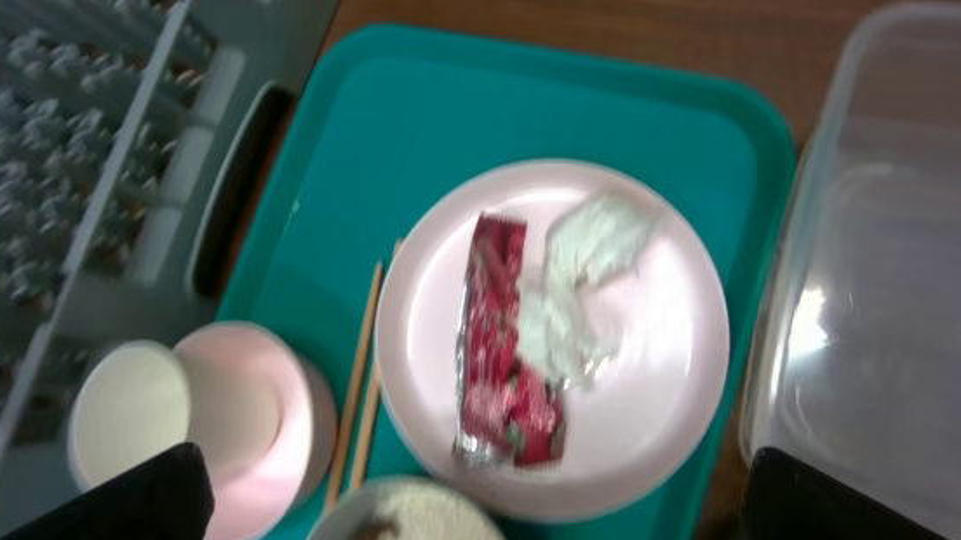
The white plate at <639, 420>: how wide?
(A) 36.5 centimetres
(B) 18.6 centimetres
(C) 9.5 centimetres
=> B
